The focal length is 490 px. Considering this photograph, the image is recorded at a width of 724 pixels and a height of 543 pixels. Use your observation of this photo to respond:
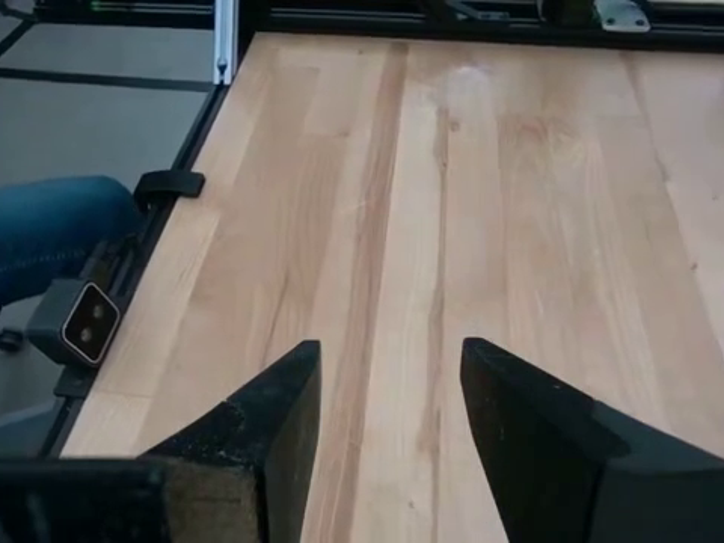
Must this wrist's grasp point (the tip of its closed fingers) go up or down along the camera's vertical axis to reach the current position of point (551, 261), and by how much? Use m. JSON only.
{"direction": "up", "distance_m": 0.026}

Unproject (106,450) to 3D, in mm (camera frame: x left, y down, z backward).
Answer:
(157, 109, -291)

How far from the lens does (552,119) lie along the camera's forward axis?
0.476 m

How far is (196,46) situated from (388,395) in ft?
7.286

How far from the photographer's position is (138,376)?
1.046ft

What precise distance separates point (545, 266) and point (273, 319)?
20.6 cm

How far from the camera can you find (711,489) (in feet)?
0.144

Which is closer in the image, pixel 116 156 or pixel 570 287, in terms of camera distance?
pixel 570 287

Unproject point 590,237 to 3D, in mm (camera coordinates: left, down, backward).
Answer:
(-179, -27, -391)

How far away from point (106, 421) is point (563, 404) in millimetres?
306

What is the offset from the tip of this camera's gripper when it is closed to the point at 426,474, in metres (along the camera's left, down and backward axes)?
(-0.031, 0.099, -0.176)

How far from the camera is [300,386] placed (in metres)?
0.079

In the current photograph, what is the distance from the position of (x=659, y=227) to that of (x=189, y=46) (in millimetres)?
2202

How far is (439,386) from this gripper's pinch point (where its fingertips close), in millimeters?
219

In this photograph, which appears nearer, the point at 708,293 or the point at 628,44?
the point at 708,293

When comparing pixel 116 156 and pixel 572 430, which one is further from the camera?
pixel 116 156

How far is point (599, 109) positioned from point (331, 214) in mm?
292

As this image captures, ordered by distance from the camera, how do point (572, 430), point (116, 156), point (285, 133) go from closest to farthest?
point (572, 430) → point (285, 133) → point (116, 156)

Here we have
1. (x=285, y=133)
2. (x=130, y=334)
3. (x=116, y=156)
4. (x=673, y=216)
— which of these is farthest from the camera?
(x=116, y=156)

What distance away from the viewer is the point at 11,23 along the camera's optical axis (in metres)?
2.233

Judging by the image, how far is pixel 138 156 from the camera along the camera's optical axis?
5.528ft

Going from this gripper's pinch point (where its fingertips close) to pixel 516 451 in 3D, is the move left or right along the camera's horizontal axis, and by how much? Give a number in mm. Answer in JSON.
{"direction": "right", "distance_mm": 19}

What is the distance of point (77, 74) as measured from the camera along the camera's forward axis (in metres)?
1.989

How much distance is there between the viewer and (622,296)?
0.359 metres

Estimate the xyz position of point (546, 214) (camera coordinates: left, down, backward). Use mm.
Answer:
(-150, -46, -405)

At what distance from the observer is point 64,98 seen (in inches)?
74.36

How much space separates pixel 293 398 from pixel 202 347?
277 mm
